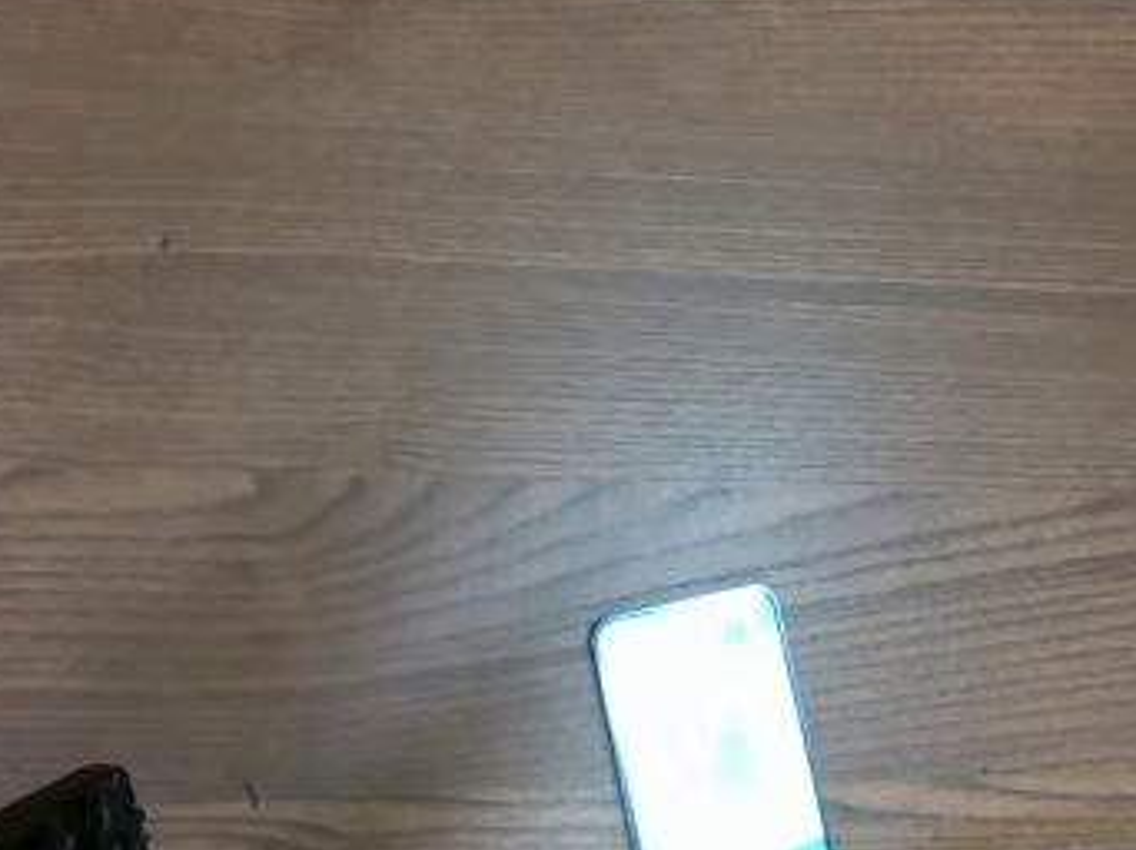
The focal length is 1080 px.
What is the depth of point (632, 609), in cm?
43.4
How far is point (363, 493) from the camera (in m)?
0.424
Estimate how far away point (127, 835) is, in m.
0.088
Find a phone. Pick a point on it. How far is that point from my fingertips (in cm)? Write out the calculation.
Where the fingertips would meet: at (659, 829), depth: about 9.5 cm
Phone: at (692, 662), depth: about 42.5 cm
Ahead = object depth - fingertip depth = 42.5 - 9.5 = 33.0 cm
Right of the fingertips: about 1.0 cm
Down from the fingertips: about 5.1 cm
Straight-line distance = sqrt(ahead^2 + right^2 + down^2) = sqrt(33.0^2 + 1.0^2 + 5.1^2) = 33.4 cm
